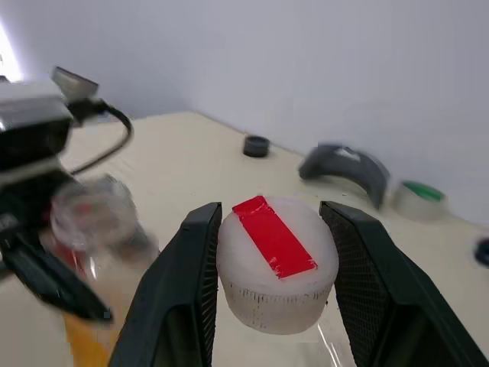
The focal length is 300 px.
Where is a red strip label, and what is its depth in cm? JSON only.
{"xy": [287, 258], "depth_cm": 7.7}
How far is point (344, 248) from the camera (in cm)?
8.0
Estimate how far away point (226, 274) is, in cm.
8.1
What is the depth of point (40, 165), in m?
0.173
